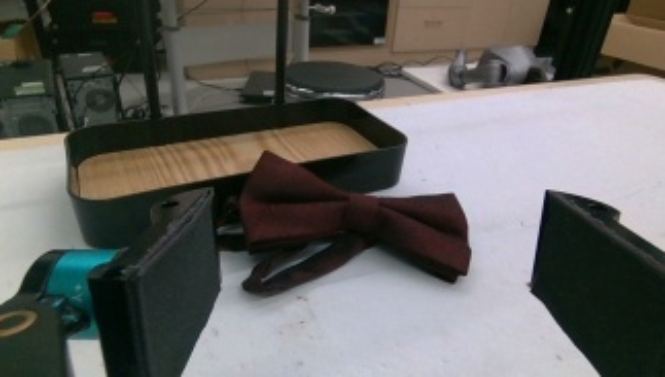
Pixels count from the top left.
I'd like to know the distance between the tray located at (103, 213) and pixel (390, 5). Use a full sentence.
The segment joining the tray located at (103, 213) and pixel (390, 5) has a length of 289.0 cm.

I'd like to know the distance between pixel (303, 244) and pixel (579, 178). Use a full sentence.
The segment joining pixel (303, 244) and pixel (579, 178) has a length of 22.7 cm.

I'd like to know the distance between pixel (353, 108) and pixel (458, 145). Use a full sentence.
The segment joining pixel (353, 108) and pixel (458, 145) has a length of 9.3 cm.

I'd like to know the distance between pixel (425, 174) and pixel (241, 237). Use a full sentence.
The segment joining pixel (425, 174) and pixel (241, 237) has a length of 14.8 cm.

